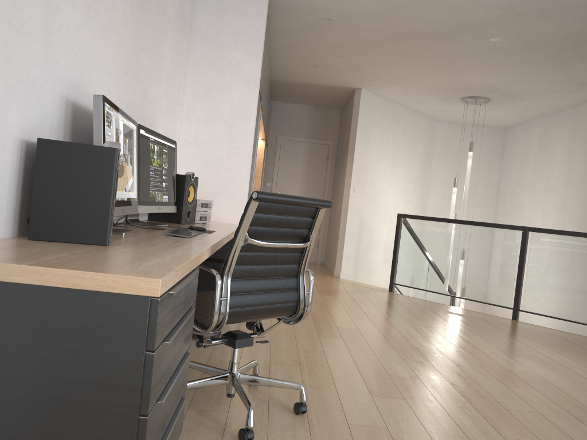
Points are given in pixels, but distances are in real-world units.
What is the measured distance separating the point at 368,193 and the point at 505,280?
2.56m

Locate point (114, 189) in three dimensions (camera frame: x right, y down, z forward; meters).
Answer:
(-0.60, -0.10, 1.70)

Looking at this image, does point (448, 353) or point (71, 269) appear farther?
point (448, 353)

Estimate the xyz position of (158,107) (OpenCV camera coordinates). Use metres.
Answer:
(-0.89, -0.75, 3.37)

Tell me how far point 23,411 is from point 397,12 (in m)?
4.18

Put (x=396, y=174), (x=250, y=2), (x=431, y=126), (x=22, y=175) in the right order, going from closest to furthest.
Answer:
(x=22, y=175) → (x=250, y=2) → (x=396, y=174) → (x=431, y=126)

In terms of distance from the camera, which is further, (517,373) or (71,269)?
(517,373)

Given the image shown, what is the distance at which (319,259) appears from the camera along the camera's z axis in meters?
8.80

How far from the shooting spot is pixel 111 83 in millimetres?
2420

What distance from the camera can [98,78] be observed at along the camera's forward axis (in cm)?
225

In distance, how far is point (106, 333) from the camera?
116cm

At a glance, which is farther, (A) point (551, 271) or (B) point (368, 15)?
(A) point (551, 271)

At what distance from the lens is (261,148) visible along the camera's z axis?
7490mm

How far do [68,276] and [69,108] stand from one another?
106 cm

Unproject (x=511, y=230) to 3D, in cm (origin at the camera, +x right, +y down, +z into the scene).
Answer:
(235, 11, 549)

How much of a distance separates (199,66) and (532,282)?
396 cm

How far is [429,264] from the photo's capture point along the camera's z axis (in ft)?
20.1

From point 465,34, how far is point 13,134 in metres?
4.23

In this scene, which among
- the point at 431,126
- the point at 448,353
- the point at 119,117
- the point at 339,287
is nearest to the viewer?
the point at 119,117

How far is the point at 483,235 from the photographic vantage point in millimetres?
5691

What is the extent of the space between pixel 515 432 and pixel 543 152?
20.0ft

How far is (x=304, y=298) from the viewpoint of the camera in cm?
234

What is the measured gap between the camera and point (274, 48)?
18.9 ft
